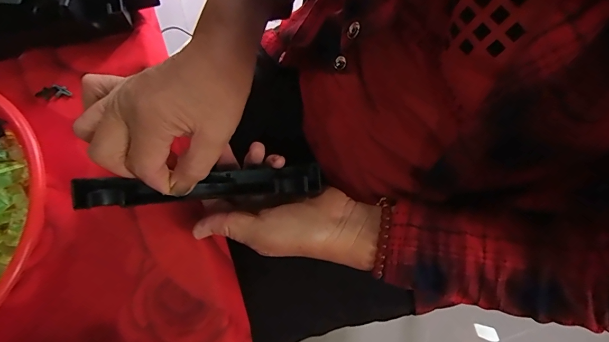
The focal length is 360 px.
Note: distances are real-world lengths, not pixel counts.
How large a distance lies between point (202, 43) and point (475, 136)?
19.2 cm

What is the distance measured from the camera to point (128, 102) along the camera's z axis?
0.235 metres

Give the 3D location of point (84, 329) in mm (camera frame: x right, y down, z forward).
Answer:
(-175, 126, 288)

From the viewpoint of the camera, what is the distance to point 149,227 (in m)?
0.317

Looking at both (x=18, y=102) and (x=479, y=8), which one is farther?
(x=18, y=102)

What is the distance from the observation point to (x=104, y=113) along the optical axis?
0.245 metres

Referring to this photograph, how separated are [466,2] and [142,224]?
293 mm

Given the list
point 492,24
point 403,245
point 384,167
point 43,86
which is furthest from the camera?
point 43,86

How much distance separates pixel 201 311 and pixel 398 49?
10.22 inches

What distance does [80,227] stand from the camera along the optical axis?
1.027ft

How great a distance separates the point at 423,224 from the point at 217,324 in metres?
0.182

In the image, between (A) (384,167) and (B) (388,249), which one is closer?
(B) (388,249)

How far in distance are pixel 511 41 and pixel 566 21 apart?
0.027 metres

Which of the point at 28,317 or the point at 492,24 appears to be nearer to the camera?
the point at 492,24

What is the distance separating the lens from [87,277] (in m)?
0.300

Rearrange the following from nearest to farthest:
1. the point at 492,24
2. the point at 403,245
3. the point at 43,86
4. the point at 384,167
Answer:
the point at 492,24
the point at 403,245
the point at 384,167
the point at 43,86

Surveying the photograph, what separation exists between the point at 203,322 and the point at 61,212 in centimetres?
15.8

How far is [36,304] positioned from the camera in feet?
0.951

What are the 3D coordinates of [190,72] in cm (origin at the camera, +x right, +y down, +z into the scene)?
(-7.6, -6.5, 24.0)

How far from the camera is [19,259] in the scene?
0.920 feet

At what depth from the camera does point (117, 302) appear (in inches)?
11.67

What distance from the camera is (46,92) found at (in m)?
0.352

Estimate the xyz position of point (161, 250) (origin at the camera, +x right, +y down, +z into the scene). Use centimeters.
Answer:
(-12.3, 6.9, 31.1)
